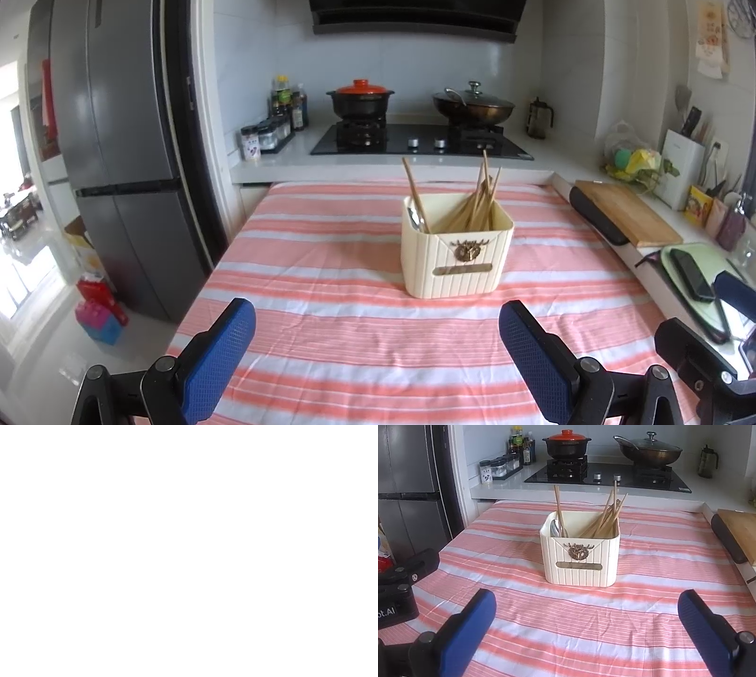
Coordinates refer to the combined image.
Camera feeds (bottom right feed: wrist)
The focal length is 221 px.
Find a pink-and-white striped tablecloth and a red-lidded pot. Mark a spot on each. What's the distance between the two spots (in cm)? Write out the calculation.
Pink-and-white striped tablecloth: pixel (590, 654), depth ≈ 32.9 cm
Red-lidded pot: pixel (567, 443), depth ≈ 101.4 cm
Offset across the image ≈ 61.7 cm
Depth offset = 101.4 − 32.9 = 68.5 cm
Distance = √(offset across the image² + depth offset²) = √(61.7² + 68.5²) = 92.2 cm
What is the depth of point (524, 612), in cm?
40.7
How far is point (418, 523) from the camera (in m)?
1.027
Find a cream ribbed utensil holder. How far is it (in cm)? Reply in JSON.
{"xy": [580, 553], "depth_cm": 43.6}
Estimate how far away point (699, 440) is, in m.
1.190
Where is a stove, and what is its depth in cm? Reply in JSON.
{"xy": [608, 477], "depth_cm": 103.1}
